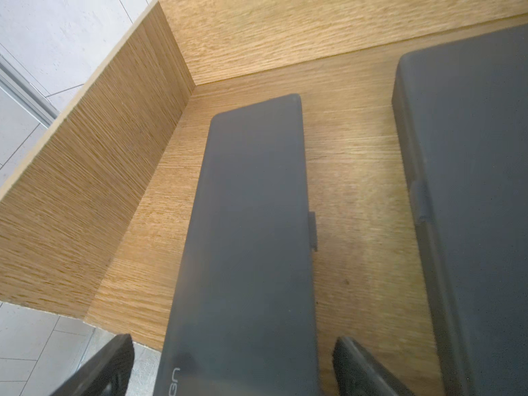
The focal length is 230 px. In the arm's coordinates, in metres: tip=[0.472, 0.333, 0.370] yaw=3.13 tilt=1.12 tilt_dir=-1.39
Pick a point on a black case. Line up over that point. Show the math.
Black case: pixel (251, 229)
Where the gripper would land: (234, 343)
Error right in the picture ≈ 0.010 m
Error up in the picture ≈ 0.049 m
Picture right, in the arm's axes = (cos(yaw), sin(yaw)) = (cos(3.13), sin(3.13)) = (-1.000, 0.012)
Picture up, in the arm's axes = (-sin(yaw), cos(yaw)) = (-0.012, -1.000)
Move = error right × picture right + error up × picture up = 0.010 × (-1.000, 0.012) + 0.049 × (-0.012, -1.000) = (-0.011, -0.049) m
Target = tip + move = (0.472, 0.333) + (-0.011, -0.049) = (0.461, 0.284) m
Length of the move = √((-0.011)² + (-0.049)²) = 0.050 m
Lined up before the move (within 0.02 m)? 0.050 ≥ 0.02, so no
